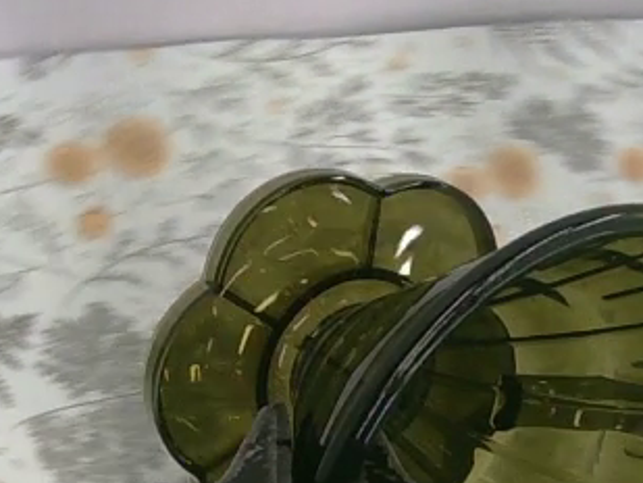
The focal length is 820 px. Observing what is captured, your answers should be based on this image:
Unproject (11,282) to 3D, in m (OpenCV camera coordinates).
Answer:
(-0.178, 0.024, 0.468)

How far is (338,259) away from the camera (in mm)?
194

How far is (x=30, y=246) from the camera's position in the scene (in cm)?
47.7

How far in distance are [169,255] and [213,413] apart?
1.056 ft

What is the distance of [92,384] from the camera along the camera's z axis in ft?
1.517

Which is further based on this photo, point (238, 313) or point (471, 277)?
point (238, 313)

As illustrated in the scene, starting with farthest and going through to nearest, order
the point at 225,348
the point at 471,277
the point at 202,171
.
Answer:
1. the point at 202,171
2. the point at 225,348
3. the point at 471,277

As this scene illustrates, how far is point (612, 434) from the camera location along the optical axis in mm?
187

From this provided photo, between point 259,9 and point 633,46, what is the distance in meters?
0.312

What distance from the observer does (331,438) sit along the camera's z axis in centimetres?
11.5

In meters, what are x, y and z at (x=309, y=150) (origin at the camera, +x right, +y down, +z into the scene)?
(-0.008, -0.059, 0.548)

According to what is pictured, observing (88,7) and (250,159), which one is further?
(250,159)

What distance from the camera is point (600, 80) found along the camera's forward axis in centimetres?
63.9

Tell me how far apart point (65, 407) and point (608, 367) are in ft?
1.137

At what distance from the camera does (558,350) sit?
0.637 ft

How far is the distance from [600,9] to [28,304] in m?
0.482

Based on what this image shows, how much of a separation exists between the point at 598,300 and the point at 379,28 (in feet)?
1.461

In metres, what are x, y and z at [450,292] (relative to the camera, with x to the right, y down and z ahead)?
(0.020, 0.008, 0.125)

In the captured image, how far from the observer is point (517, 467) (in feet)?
0.649

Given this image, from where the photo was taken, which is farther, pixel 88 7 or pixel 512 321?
pixel 88 7

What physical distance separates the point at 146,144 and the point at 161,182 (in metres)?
0.026

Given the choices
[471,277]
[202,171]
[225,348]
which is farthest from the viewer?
[202,171]

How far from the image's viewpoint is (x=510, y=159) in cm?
59.3
